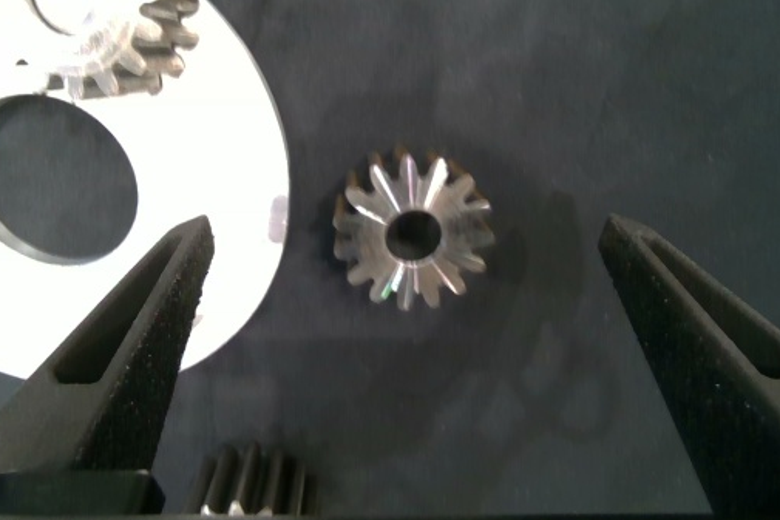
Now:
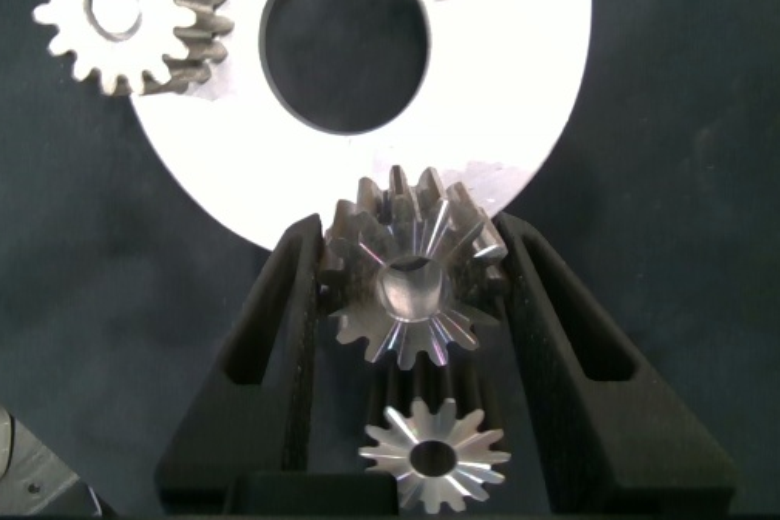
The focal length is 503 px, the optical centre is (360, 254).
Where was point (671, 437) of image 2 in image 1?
on the gripper
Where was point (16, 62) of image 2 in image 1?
out of view
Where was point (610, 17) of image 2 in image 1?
[308, 107]
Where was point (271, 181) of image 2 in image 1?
[24, 319]
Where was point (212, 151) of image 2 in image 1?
out of view
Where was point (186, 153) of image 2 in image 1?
out of view
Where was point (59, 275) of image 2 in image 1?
out of view
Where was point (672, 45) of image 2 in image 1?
[375, 122]
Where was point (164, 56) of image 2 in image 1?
out of view
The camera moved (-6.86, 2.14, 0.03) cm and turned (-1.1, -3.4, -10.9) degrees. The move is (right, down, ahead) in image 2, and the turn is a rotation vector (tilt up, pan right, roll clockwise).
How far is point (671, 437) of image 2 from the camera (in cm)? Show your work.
In image 1: it moves with the camera, so can't triangulate
Depth by eye ≈ 6.7 cm
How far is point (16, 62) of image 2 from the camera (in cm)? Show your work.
In image 1: out of view, so can't triangulate
Depth by eye ≈ 16.2 cm
